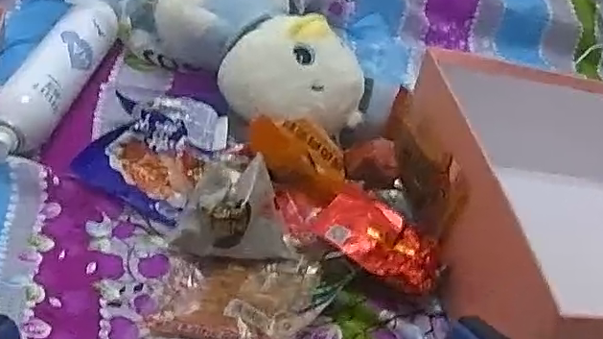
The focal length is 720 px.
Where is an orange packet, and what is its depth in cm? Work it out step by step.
Pixel: (304, 147)
Edges: (260, 118), (340, 192)
Span in pixels = sqrt((340 - 260)^2 + (192 - 118)^2) = 109 px
Physical span ≈ 8.5 cm
Depth = focal length * physical span / span in pixels = 720 * 8.5 / 109 = 56.1 cm
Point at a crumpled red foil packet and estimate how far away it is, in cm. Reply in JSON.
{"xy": [371, 243], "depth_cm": 51.0}
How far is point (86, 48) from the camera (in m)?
0.66
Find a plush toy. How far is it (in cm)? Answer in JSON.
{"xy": [275, 46], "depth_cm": 63.5}
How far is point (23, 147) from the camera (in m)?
0.57
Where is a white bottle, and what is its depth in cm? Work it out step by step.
Pixel: (55, 80)
Edges: (24, 60), (77, 97)
Span in pixels = sqrt((77 - 24)^2 + (97 - 60)^2) = 65 px
Physical span ≈ 5.8 cm
Depth = focal length * physical span / span in pixels = 720 * 5.8 / 65 = 64.2 cm
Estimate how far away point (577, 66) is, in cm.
96.4
